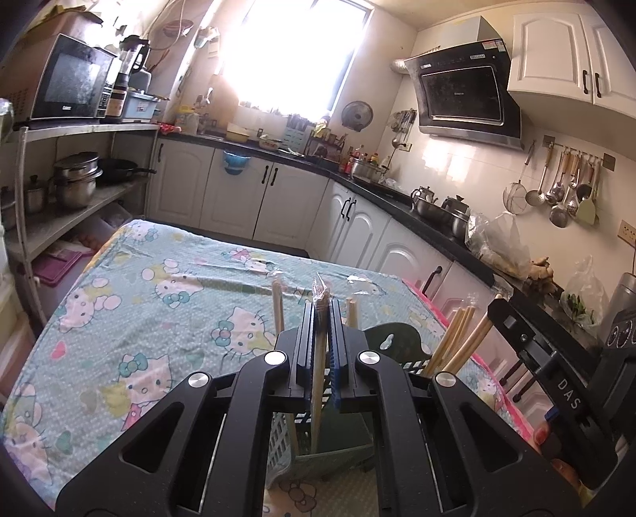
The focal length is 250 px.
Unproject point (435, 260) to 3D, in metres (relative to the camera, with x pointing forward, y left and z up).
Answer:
(0.729, -0.380, -0.022)

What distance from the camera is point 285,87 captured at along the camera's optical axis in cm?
181.3

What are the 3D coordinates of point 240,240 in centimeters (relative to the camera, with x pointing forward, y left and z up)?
(172.5, 56.1, 10.2)

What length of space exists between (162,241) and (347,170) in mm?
1679

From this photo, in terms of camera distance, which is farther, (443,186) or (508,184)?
(443,186)

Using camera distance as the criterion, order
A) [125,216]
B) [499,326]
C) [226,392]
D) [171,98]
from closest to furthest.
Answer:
[226,392]
[499,326]
[125,216]
[171,98]

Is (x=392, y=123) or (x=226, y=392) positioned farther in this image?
(x=392, y=123)

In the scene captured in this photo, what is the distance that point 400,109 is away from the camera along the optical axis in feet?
6.237

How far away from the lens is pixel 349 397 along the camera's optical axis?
0.065m

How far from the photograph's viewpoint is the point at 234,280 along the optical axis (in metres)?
0.427

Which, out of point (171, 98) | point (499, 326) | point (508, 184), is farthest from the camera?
point (171, 98)

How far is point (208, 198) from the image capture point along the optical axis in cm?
152.0

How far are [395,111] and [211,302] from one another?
2.337 metres

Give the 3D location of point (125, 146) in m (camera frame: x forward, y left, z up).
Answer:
(1.144, 1.288, 0.718)

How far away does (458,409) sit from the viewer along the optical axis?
50 mm

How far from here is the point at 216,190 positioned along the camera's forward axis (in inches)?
59.42

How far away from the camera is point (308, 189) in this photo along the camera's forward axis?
1670 millimetres

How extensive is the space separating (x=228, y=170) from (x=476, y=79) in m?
1.586

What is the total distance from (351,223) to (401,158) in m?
0.957

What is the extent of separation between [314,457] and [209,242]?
1.654 ft

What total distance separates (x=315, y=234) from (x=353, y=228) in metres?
0.535

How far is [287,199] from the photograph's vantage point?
1668mm

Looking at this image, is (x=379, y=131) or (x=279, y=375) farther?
(x=379, y=131)
